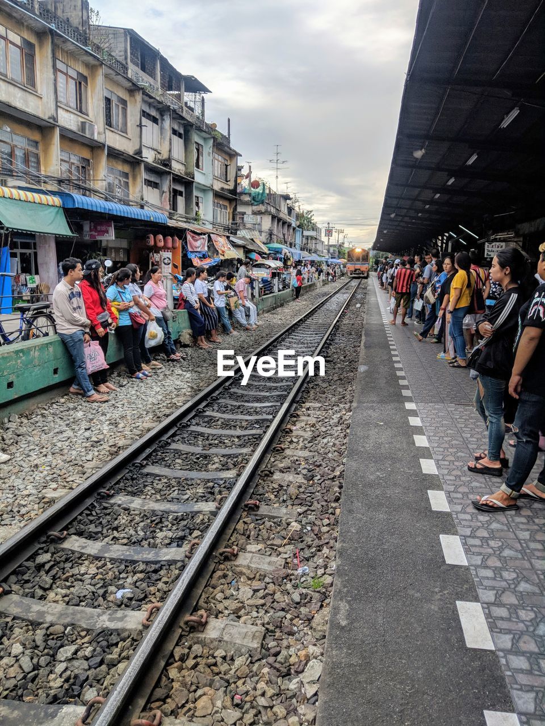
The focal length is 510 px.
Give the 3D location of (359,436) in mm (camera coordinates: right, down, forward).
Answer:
(1006, 848, 5883)

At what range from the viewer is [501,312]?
423 cm

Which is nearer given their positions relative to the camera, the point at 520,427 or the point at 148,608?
the point at 148,608

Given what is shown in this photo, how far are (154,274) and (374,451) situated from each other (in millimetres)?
5878

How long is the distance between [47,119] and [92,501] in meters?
17.2

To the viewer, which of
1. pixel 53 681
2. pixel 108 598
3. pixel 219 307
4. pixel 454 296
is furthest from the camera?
pixel 219 307

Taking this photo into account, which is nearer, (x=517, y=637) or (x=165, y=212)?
(x=517, y=637)

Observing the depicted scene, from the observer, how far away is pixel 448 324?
31.2ft

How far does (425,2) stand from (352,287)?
1444 inches

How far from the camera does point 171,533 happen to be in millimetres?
3930

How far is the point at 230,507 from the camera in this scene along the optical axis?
405 cm

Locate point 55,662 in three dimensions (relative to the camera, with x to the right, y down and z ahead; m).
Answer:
(-1.15, 1.59, 2.70)

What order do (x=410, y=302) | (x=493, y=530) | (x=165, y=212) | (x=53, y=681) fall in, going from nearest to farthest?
1. (x=53, y=681)
2. (x=493, y=530)
3. (x=410, y=302)
4. (x=165, y=212)

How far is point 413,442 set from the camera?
5.61m

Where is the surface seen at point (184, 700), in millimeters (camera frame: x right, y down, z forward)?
(-424, 1620, 2447)

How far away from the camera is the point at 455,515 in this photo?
13.1ft

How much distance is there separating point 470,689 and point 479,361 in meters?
2.62

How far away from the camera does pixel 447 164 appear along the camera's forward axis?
1346cm

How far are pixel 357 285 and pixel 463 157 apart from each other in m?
31.1

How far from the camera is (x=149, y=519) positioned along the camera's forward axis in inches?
162

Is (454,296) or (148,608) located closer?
(148,608)

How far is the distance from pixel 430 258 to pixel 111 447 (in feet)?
35.8

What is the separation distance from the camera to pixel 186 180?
1125 inches
